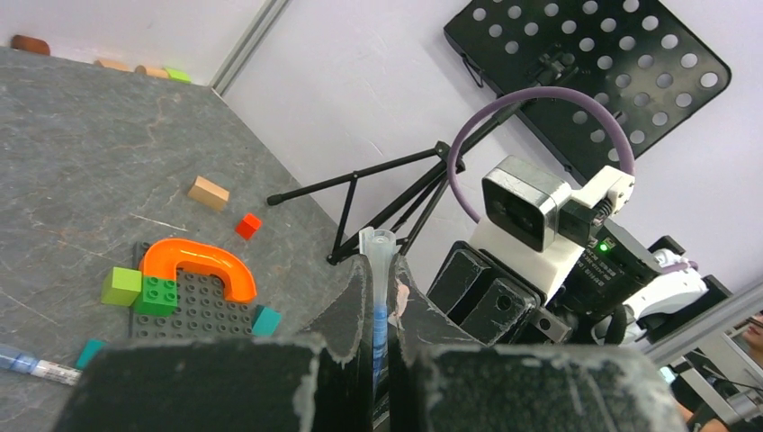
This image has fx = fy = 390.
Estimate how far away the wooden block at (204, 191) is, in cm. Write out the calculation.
Physical size ≈ 4.9 cm
Edge pixels: (193, 185), (225, 203)
Size in pixels = √((225 − 193)² + (203 − 185)²) = 37 px
Distance from the camera = focal length × physical size / size in pixels = 390 × 4.9 / 37 = 51.6 cm
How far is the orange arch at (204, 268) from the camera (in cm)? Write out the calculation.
Physical size ≈ 12.3 cm
Edge pixels: (147, 251), (255, 284)
Size in pixels = √((255 − 147)² + (284 − 251)²) = 113 px
Distance from the camera = focal length × physical size / size in pixels = 390 × 12.3 / 113 = 42.5 cm
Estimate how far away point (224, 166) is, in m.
0.66
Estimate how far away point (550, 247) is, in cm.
21.3
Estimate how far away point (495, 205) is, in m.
0.22
